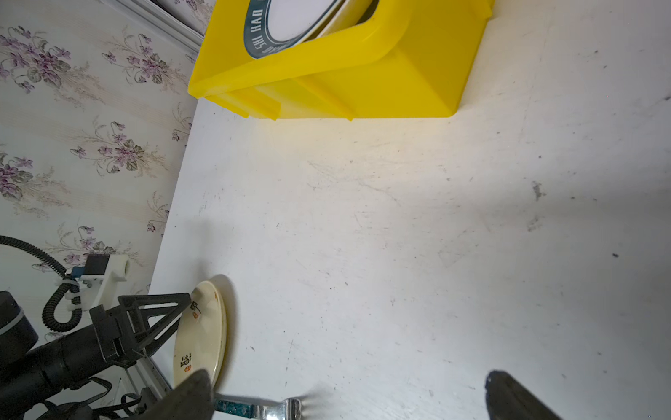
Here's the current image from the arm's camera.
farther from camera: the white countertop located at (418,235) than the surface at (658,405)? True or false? true
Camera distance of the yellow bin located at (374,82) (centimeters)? about 18.9cm
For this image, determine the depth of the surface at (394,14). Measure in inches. about 5.2in
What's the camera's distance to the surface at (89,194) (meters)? about 0.656m
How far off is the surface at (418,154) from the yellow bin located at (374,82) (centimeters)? about 6.2cm
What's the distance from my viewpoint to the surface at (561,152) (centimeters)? about 15.1cm
